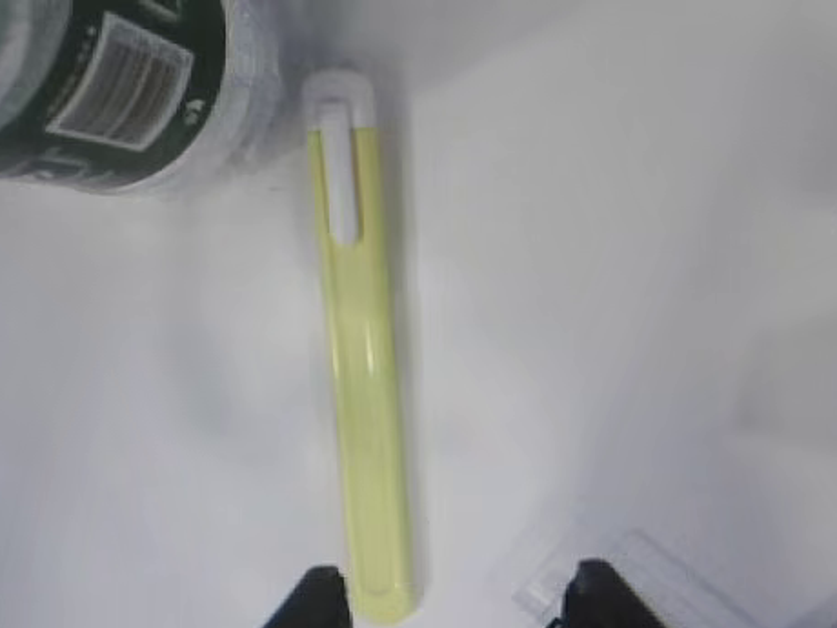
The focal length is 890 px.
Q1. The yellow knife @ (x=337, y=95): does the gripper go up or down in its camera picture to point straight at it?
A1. up

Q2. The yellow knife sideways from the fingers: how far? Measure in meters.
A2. 0.022 left

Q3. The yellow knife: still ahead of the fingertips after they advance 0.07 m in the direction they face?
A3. Yes

